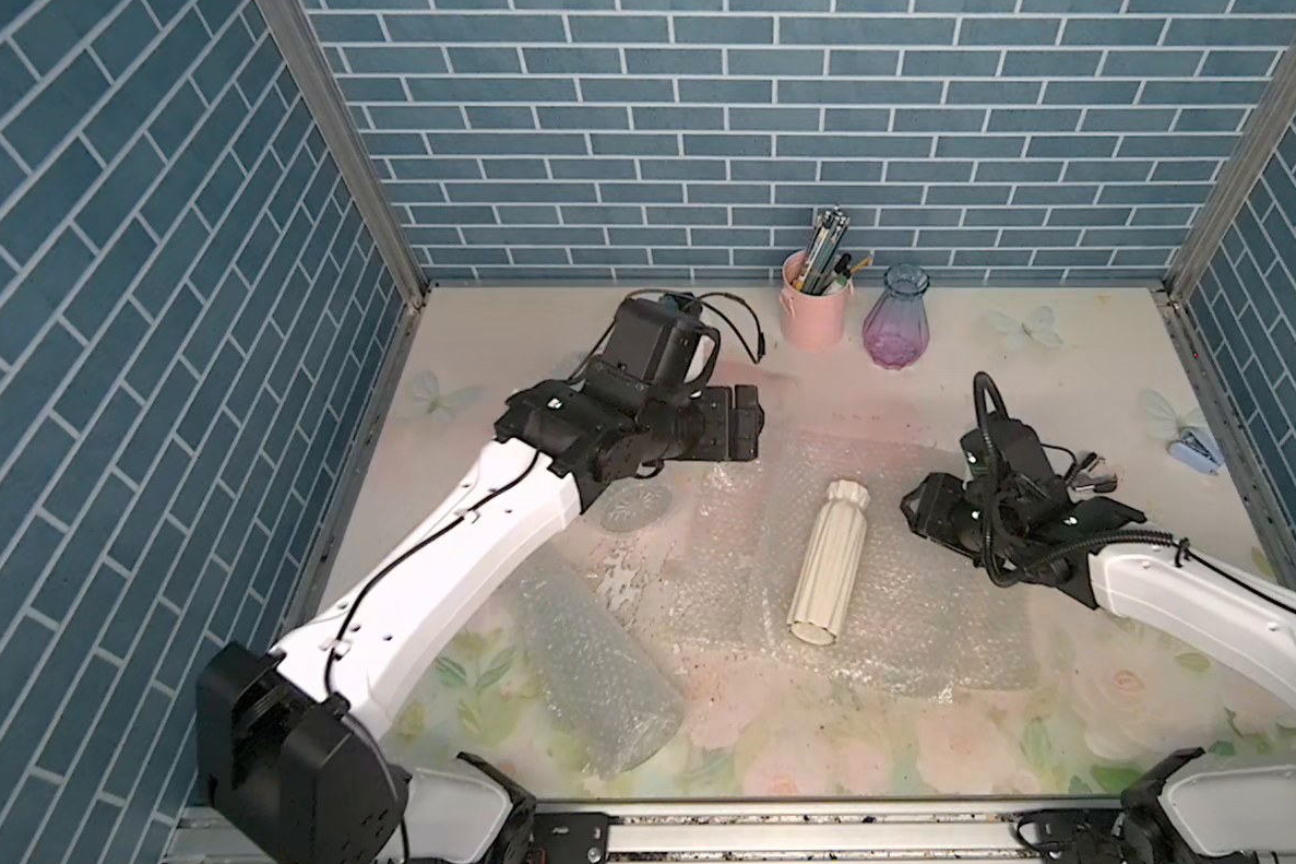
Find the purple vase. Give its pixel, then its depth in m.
(895, 326), 1.072 m
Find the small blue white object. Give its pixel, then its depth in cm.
(1196, 449), 103.1 cm
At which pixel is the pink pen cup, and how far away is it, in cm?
(816, 321), 109.7 cm
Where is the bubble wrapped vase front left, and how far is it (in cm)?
(615, 706), 76.5 cm
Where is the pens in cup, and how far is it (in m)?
(827, 268), 1.101 m
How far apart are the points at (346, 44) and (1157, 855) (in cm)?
118.8
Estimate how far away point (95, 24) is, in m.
0.676
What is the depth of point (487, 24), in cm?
95.1
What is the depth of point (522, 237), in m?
1.205
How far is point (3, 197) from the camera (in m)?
0.593
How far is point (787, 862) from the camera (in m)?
0.767
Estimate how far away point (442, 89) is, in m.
1.013
